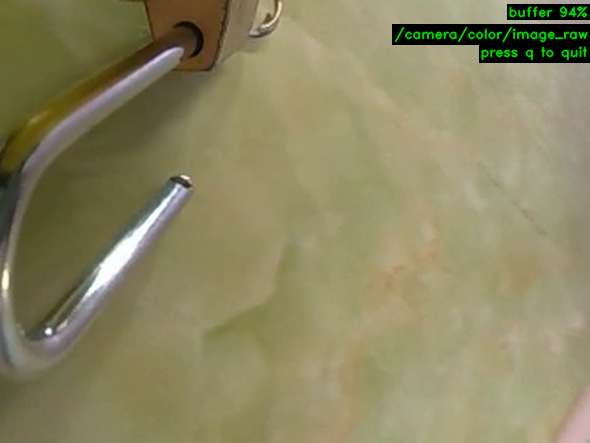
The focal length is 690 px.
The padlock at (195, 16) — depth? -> 9.6 cm
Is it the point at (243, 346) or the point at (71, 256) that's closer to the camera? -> The point at (71, 256)
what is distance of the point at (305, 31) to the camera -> 14.3 cm
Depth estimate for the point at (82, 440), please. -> 7.9 cm
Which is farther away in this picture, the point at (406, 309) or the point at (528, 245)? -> The point at (528, 245)
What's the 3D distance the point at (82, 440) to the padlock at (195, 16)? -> 5.8 cm
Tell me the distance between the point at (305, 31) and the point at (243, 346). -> 7.0 cm
